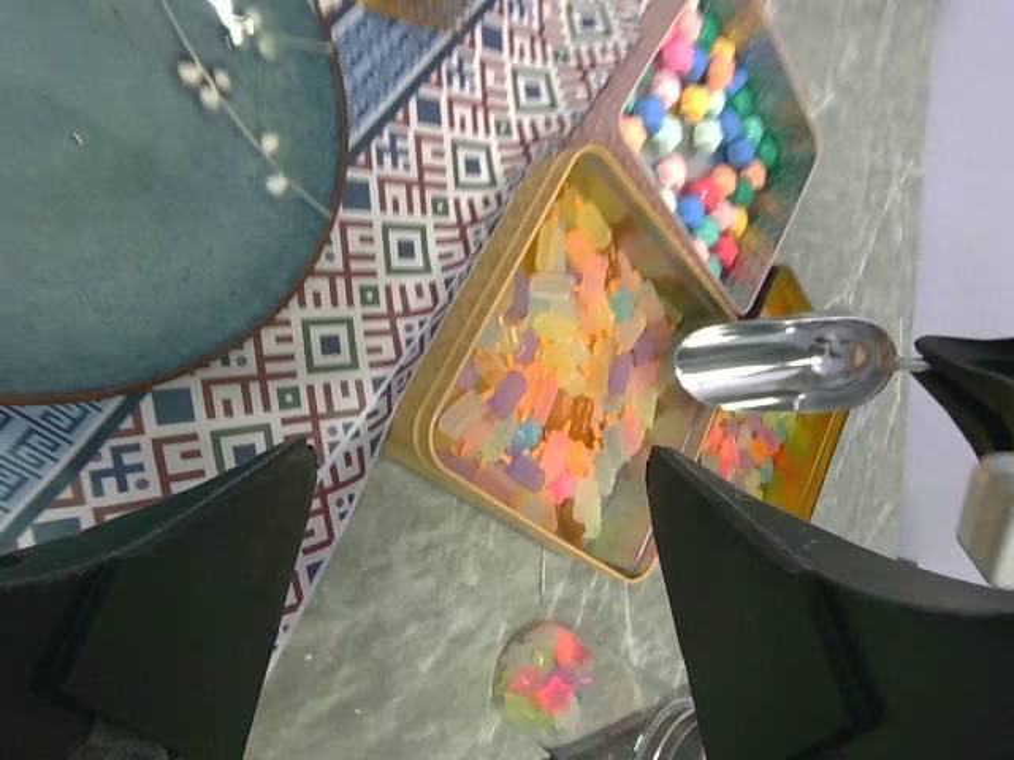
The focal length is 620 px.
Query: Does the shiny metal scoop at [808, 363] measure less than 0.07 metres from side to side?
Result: Yes.
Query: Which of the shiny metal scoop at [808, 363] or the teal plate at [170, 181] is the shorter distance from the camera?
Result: The teal plate.
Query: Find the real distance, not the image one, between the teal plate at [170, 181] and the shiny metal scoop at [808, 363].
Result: About 32.5 centimetres.
